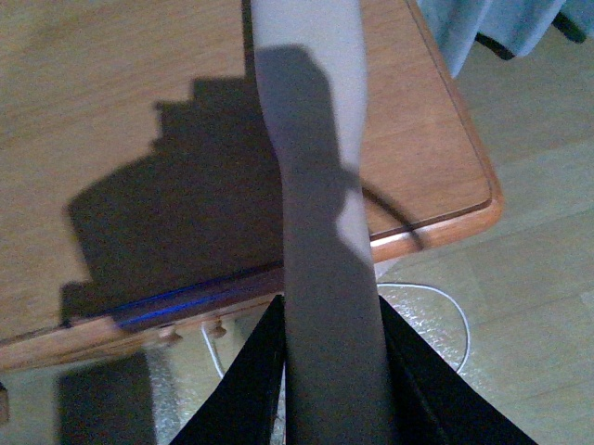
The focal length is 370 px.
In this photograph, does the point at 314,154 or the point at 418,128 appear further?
the point at 418,128

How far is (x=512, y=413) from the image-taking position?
597 millimetres

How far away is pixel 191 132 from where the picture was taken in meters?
0.17

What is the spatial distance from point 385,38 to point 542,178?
2.245 ft

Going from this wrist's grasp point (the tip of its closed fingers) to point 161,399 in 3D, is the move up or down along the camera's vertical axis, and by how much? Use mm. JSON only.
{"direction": "down", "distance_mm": 262}

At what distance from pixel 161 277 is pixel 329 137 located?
0.326ft

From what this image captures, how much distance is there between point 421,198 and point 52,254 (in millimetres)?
167

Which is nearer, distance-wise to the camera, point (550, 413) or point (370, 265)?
point (370, 265)

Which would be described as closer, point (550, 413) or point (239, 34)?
point (239, 34)

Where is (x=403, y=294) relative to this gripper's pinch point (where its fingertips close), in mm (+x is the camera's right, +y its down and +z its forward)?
(185, 100, 569)

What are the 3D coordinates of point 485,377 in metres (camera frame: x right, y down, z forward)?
(0.318, 0.255, 0.618)

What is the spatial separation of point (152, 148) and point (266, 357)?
0.13 m

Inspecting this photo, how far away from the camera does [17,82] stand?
0.635 feet

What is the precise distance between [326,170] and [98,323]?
12.4 centimetres

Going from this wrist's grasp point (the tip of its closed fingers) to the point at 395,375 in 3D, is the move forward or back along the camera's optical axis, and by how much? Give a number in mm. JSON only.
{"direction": "back", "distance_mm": 23}

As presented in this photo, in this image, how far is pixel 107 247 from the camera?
165mm

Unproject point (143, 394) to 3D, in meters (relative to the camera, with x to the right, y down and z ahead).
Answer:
(-0.254, 0.278, 0.607)

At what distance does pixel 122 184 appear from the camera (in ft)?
0.56

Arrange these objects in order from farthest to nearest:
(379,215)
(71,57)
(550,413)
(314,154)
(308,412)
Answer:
1. (550,413)
2. (71,57)
3. (379,215)
4. (314,154)
5. (308,412)

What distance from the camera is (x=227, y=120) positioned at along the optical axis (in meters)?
0.17

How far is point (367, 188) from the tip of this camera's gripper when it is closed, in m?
0.07

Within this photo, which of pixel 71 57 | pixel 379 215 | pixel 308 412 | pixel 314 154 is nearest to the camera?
pixel 308 412

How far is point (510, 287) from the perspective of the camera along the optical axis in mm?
655

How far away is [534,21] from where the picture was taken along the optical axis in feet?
2.11

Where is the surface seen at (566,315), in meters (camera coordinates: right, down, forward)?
(0.466, 0.154, 0.632)

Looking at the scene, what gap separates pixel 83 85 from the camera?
0.615 ft

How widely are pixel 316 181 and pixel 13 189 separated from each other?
6.51 inches
